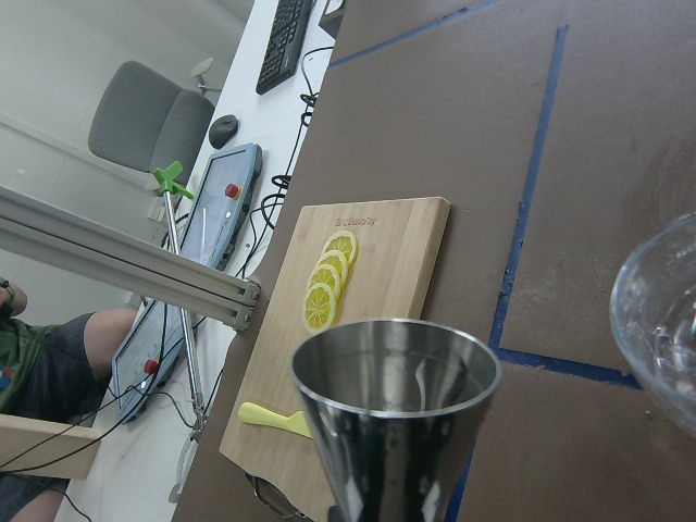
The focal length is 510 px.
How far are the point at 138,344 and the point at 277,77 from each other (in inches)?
26.94

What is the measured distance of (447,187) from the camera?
0.523 meters

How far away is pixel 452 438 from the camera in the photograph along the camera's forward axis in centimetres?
16.4

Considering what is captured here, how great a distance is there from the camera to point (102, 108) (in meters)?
2.060

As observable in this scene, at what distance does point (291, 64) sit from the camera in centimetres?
113.3

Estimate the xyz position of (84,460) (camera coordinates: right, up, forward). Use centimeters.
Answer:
(-59.8, -44.5, 114.1)

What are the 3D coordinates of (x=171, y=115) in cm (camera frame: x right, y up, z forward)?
(-77.2, 64.6, 220.3)

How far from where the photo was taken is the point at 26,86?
7.204 feet

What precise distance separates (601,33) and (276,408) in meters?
0.493

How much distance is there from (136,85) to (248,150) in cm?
133.7

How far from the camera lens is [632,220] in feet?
1.232

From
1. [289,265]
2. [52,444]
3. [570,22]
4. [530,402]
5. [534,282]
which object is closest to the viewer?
[530,402]

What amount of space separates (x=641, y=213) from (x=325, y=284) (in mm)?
314

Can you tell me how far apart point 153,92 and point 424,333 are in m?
2.281

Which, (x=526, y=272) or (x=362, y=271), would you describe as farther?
(x=362, y=271)

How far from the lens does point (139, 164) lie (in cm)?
214.0

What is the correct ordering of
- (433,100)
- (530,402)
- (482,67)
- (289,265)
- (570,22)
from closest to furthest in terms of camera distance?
(530,402) < (570,22) < (482,67) < (433,100) < (289,265)

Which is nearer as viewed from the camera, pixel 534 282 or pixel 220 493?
pixel 534 282

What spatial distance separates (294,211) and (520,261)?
37.5cm

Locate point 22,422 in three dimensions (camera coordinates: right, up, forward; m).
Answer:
(-0.719, -0.350, 1.109)

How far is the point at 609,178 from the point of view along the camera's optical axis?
1.311 ft

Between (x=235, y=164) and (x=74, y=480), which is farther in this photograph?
(x=74, y=480)

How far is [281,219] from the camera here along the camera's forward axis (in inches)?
29.17
